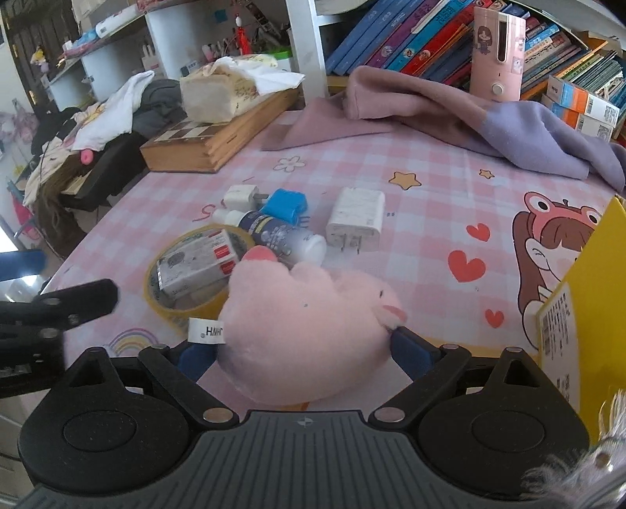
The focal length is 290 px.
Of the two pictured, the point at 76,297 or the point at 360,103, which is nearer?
the point at 76,297

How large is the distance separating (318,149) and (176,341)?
28.6cm

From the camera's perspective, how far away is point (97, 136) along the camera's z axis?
1.536ft

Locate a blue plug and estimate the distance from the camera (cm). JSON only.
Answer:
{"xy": [285, 205], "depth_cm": 26.2}

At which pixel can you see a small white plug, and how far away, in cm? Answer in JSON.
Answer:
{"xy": [241, 196], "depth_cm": 27.7}

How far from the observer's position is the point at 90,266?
29.1cm

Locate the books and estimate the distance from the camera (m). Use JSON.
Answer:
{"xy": [407, 33], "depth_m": 0.361}

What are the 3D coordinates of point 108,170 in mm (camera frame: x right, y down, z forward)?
(-372, -173, 453)

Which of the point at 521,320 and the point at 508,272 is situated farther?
the point at 508,272

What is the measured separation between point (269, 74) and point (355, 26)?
0.811 ft

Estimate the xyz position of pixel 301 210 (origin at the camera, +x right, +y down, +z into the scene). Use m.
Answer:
(-0.001, -0.047, 0.272)

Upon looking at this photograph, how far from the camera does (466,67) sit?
0.36 meters

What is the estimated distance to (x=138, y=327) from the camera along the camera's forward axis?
22.3cm

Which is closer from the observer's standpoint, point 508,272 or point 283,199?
point 508,272

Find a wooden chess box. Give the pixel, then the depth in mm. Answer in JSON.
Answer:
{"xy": [204, 145], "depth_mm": 336}

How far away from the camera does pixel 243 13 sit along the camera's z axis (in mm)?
580

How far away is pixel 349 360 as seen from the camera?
4.64 inches

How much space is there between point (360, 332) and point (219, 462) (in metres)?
0.09

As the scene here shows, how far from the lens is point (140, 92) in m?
0.46

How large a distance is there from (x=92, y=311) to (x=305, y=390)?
10.0cm

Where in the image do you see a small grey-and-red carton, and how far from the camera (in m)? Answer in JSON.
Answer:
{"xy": [198, 266], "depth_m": 0.184}

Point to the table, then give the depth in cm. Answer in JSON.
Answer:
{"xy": [423, 187], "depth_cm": 28.6}

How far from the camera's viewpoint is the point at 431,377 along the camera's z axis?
0.07 metres
